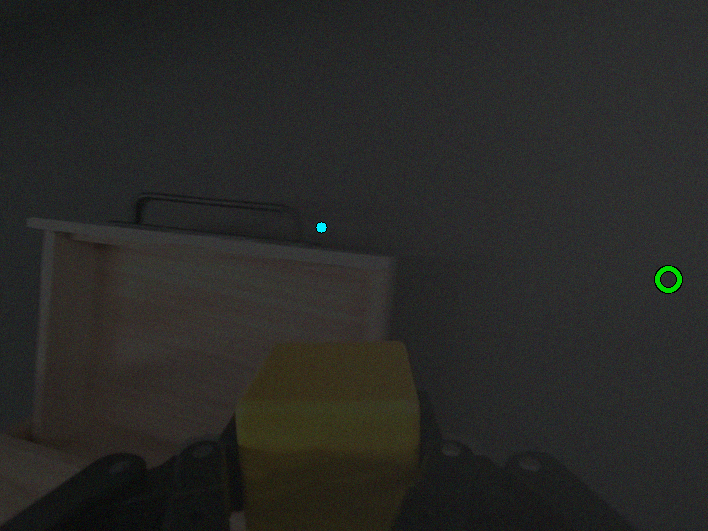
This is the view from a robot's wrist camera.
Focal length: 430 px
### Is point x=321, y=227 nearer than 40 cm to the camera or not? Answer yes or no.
No.

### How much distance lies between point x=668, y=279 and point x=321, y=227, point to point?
37.0 cm.

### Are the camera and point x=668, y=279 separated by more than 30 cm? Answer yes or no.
Yes.

